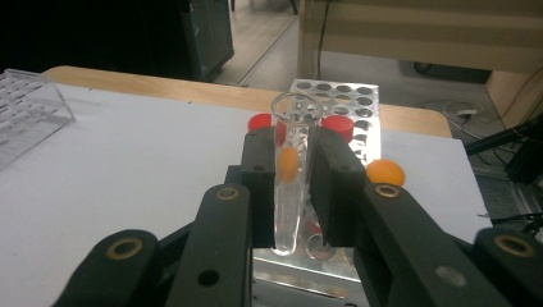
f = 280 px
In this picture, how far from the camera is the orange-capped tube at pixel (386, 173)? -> 15.0 centimetres
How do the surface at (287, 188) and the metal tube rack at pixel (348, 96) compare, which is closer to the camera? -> the surface at (287, 188)
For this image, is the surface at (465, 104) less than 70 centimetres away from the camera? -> no
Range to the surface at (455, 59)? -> 130.4 centimetres
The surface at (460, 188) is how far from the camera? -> 30.8 centimetres
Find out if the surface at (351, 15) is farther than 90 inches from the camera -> no
